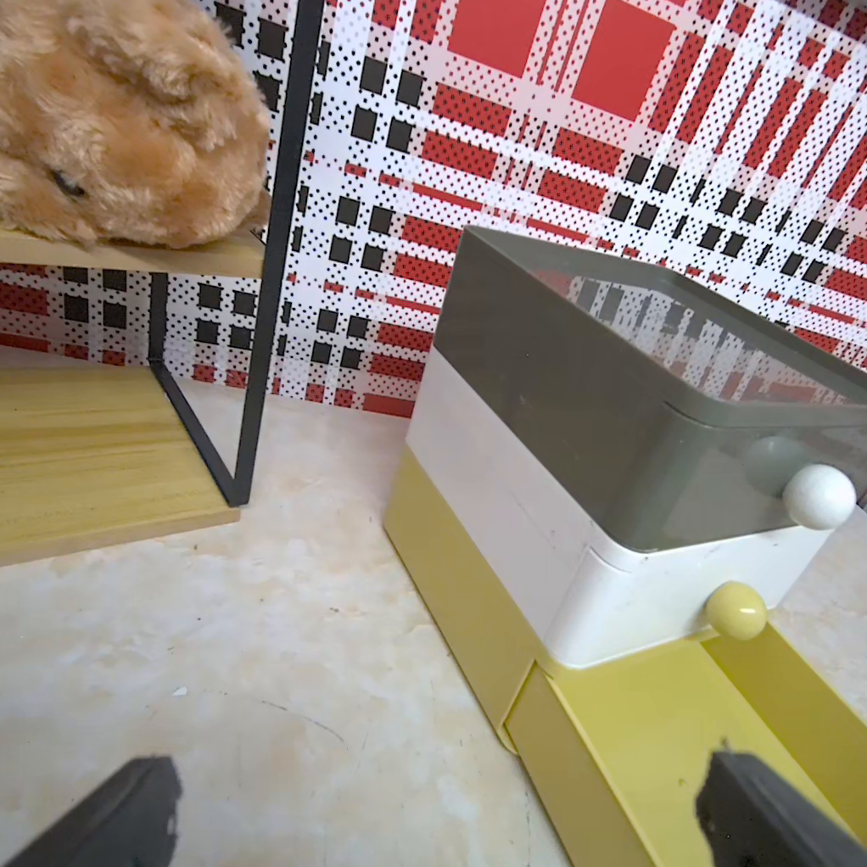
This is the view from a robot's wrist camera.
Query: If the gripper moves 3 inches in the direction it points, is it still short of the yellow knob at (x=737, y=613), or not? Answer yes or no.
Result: yes
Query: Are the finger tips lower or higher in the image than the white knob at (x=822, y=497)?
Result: In the image, the finger tips appear lower than the white knob at (x=822, y=497).
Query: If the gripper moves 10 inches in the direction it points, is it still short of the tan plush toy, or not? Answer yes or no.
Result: no
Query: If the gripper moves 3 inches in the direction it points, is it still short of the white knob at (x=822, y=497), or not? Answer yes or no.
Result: yes
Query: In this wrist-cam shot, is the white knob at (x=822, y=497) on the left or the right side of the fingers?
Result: To bring the tool in line with the white knob at (x=822, y=497), nudge it right.
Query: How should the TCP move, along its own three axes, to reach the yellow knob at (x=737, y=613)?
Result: The hand-frame displacement from the fingertips to the yellow knob at (x=737, y=613) is 6.0 inches right, 4.3 inches down and 6.6 inches forward.
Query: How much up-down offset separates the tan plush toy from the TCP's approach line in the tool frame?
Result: Viewed through the wrist-mounted camera, the tan plush toy is displaced vertically from the gripper's boresight by 4.0 inches up.
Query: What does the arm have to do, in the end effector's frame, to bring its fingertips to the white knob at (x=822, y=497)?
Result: The hand-frame displacement from the fingertips to the white knob at (x=822, y=497) is 6.8 inches right, 1.6 inches down and 6.3 inches forward.
